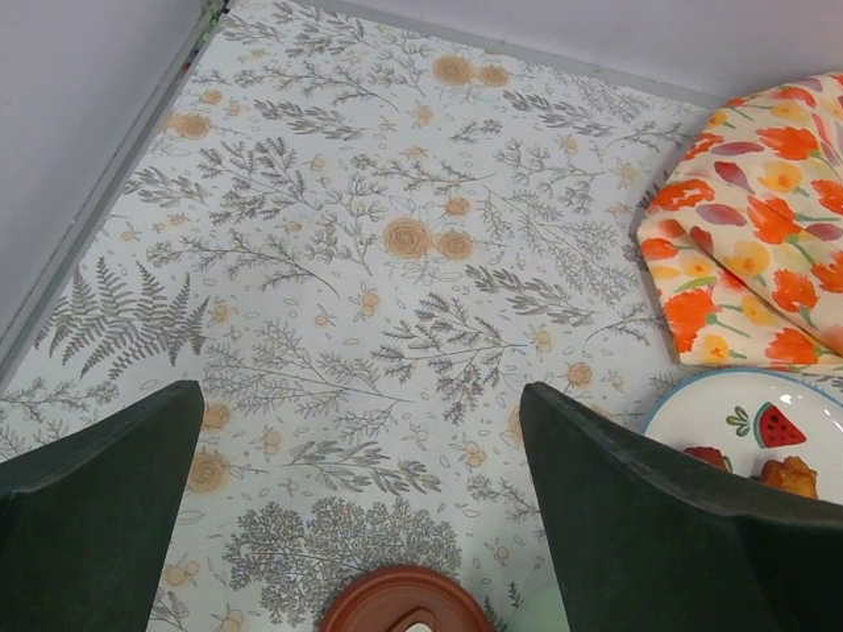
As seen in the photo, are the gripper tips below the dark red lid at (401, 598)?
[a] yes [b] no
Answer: b
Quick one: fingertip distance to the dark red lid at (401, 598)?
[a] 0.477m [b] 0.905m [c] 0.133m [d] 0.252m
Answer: d
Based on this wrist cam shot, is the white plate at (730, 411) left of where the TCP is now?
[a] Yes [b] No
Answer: b
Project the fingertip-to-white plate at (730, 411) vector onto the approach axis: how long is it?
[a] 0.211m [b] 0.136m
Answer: b
